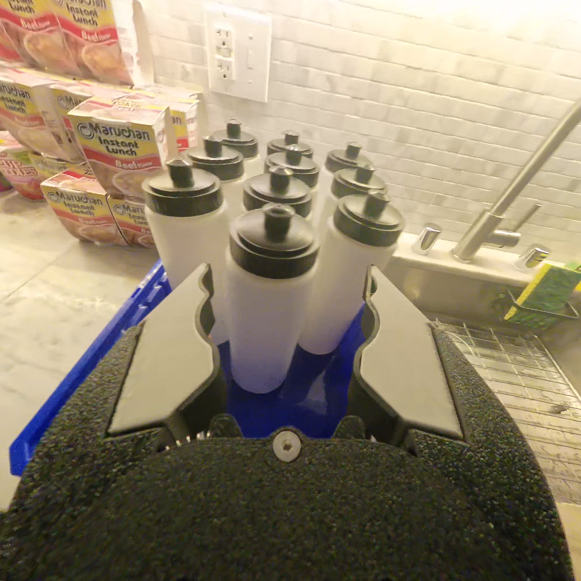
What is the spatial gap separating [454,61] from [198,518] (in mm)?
650

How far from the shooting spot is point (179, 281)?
25.2 centimetres

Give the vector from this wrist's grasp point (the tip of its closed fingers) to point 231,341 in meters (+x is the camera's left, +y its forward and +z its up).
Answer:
(0.061, 0.096, -0.067)

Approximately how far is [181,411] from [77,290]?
42.4 centimetres

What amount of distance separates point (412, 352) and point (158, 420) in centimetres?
7.5

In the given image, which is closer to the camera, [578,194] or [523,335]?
[578,194]

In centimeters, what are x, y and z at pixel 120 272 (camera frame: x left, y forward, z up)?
(28.3, 40.6, 3.0)

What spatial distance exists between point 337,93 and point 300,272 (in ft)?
1.573

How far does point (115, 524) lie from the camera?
4.1 centimetres

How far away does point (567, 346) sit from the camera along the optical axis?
593 mm

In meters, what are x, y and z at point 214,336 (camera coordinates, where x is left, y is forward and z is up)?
(0.097, 0.313, -0.060)

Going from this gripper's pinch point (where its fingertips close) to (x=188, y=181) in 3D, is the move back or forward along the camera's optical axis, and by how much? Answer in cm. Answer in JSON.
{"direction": "forward", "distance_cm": 5.2}

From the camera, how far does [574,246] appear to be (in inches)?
24.53

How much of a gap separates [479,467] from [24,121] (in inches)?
25.10

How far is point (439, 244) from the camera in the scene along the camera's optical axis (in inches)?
24.87

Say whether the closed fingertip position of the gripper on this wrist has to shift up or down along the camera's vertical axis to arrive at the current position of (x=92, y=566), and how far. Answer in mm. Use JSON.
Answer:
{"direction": "down", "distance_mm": 57}

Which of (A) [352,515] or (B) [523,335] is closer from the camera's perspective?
(A) [352,515]

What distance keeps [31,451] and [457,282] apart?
733 mm

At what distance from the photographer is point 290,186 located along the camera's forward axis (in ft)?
0.748

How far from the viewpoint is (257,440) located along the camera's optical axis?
2.09 inches

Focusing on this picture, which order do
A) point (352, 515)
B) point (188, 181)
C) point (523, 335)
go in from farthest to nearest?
point (523, 335) → point (188, 181) → point (352, 515)

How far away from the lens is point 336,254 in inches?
9.19

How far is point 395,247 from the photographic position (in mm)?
230

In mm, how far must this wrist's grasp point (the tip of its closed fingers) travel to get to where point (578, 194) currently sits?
774

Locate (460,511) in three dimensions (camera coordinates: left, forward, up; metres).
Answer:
(-0.030, 0.043, -0.039)

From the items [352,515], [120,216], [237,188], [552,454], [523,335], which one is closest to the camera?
[352,515]
